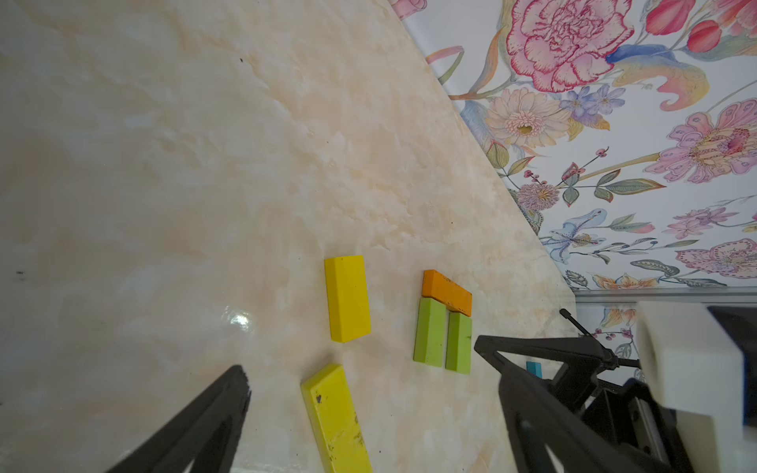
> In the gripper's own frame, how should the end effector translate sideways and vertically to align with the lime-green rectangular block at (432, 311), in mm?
Right by 60 mm, down by 108 mm.
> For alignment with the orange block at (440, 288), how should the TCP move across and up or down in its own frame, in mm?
Right by 73 mm, down by 99 mm.
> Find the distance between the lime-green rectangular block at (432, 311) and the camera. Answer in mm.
278 mm.
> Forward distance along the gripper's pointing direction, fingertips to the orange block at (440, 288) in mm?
174 mm.
